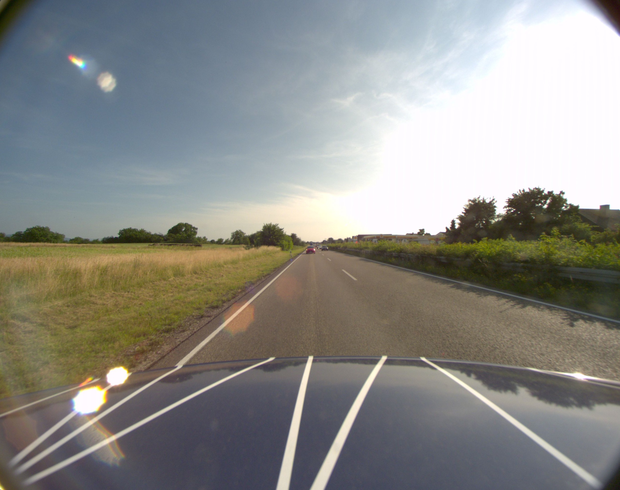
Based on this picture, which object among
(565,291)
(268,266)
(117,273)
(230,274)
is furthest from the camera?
(268,266)

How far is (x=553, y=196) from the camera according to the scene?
24459 millimetres

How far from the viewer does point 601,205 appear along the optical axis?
1609 inches

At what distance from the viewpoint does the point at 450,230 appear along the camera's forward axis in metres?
42.6

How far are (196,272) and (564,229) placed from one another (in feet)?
111

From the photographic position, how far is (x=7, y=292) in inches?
281

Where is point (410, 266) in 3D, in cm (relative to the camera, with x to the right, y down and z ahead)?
(600, 116, 1314)

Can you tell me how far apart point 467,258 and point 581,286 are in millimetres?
3743

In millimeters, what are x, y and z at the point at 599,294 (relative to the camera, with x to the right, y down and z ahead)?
(6790, 1105, 5121)

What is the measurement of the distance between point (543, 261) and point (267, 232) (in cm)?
5127

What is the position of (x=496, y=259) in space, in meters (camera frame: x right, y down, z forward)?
(6.66, 0.43, 7.82)

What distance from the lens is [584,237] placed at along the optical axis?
67.6 ft

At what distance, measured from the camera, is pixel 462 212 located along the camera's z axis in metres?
35.3

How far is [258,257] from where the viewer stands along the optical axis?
27322 millimetres

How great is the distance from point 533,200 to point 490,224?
24.2ft

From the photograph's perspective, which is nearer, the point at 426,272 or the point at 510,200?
the point at 426,272

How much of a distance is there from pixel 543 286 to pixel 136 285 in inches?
536

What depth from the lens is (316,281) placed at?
32.6 ft

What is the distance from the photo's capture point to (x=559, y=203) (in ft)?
77.5

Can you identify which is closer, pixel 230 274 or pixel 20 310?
pixel 20 310

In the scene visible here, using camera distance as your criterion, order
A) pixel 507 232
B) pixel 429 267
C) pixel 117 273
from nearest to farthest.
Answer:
pixel 117 273, pixel 429 267, pixel 507 232

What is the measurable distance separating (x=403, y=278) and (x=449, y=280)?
1833 mm

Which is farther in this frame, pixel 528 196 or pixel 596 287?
pixel 528 196
